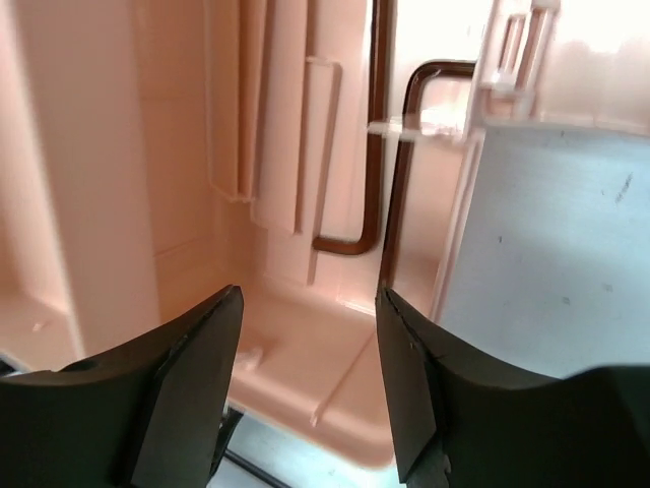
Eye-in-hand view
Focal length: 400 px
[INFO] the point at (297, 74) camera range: 0.250 m
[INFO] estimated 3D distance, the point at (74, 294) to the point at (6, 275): 0.146 m
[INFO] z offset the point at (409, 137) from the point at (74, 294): 0.077 m
